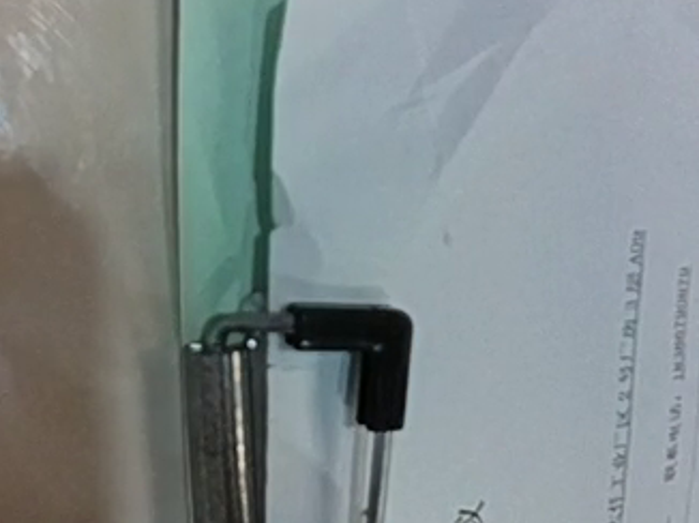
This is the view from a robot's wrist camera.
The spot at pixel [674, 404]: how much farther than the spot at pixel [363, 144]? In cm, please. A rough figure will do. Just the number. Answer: 4
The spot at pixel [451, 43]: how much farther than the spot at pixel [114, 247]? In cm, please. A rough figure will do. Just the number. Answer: 2
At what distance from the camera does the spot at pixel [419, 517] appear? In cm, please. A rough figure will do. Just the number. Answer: 11
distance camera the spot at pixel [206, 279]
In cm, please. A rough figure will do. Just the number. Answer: 9
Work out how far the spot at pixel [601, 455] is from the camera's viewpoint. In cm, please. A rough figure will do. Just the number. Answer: 13
